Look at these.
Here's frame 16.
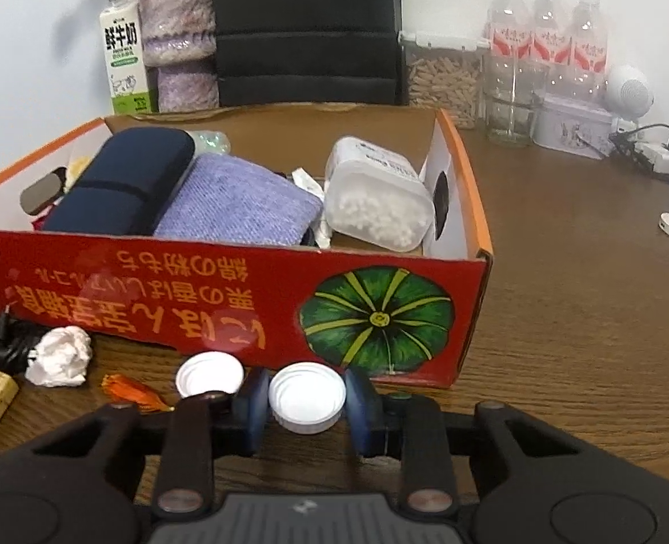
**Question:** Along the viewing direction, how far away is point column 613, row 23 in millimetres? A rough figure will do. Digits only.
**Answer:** 458

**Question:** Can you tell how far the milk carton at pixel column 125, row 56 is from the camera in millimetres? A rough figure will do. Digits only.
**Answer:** 572

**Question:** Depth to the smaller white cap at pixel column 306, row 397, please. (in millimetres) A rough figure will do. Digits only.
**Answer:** 120

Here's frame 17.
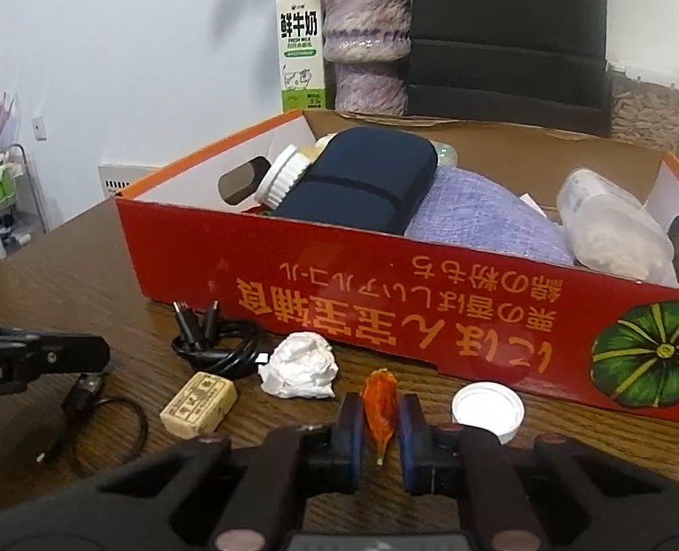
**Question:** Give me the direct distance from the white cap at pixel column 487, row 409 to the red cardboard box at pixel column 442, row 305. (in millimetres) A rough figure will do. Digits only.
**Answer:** 47

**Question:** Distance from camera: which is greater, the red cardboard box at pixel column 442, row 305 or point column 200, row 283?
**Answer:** point column 200, row 283

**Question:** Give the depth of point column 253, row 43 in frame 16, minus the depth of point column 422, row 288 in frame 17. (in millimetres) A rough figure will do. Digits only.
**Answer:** 330

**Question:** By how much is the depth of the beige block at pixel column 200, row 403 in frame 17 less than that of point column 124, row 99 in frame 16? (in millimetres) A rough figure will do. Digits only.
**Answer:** 421

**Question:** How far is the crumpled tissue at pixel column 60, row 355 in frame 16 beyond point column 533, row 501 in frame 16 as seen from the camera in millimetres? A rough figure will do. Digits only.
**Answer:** 120

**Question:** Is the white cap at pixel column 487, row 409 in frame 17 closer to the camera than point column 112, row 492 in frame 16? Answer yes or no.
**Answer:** No.

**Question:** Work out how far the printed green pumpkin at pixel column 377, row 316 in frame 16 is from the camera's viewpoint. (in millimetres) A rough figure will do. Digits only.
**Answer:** 161

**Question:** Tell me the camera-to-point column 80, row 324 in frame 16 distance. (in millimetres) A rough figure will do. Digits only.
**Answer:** 199

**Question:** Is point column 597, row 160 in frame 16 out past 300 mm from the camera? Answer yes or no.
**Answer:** Yes.

